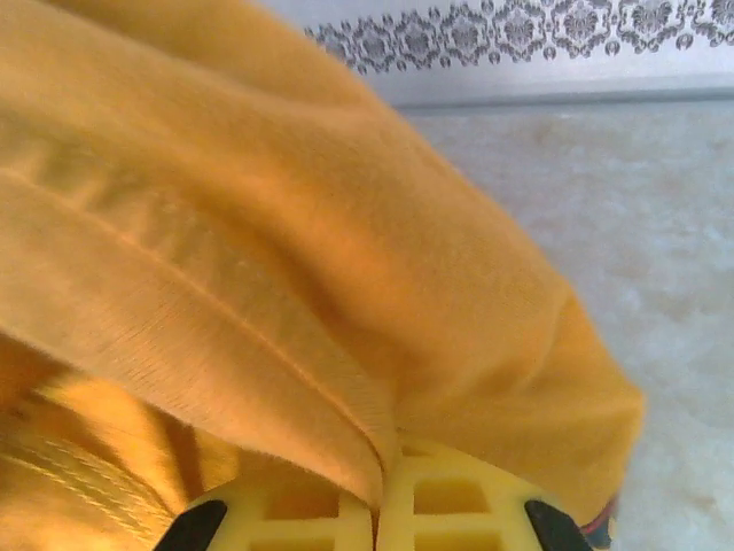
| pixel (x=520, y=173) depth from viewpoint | 45.1 cm |
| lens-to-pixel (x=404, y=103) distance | 60.0 cm |
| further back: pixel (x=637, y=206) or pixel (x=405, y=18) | pixel (x=405, y=18) |
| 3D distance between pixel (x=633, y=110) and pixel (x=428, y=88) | 24.1 cm |
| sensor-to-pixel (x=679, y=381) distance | 29.7 cm |
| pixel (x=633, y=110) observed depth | 44.4 cm |
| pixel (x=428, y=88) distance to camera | 57.6 cm |
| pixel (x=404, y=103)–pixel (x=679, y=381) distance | 45.7 cm |
